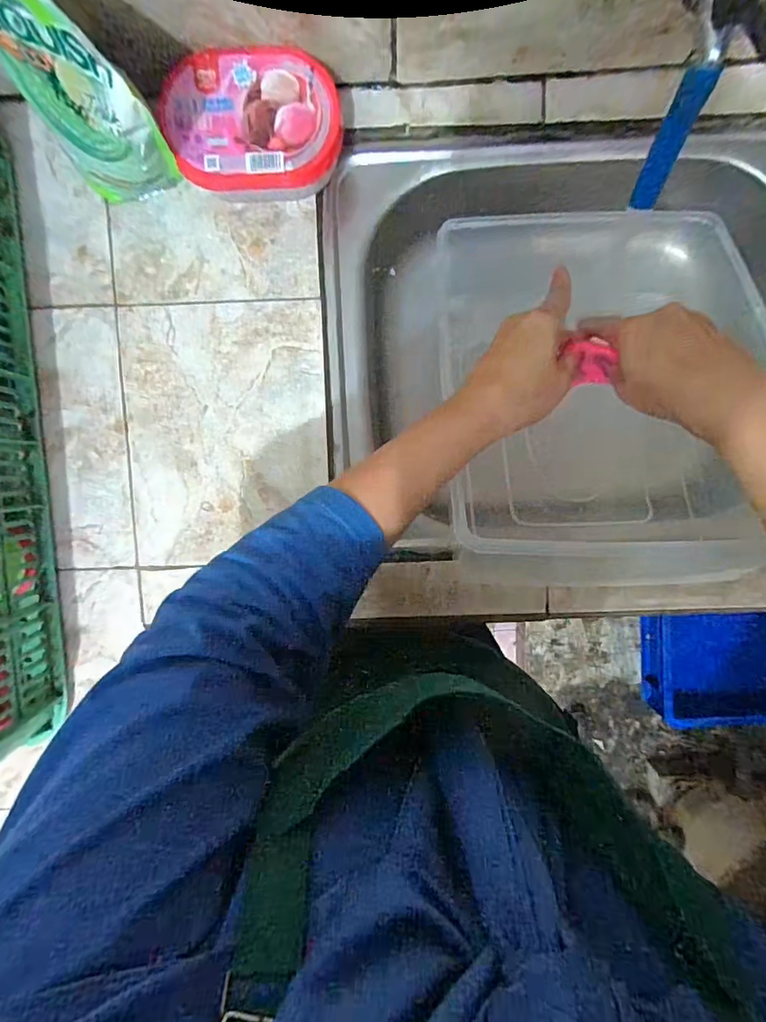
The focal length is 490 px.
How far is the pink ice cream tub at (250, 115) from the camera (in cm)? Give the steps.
Edge pixels: (158, 121), (343, 121)
True size ≈ 16.0 cm
Size in the image = 343 − 158 = 185 px
Depth = focal length × true size ÷ size in the image = 490 × 16.0 ÷ 185 = 42.4 cm
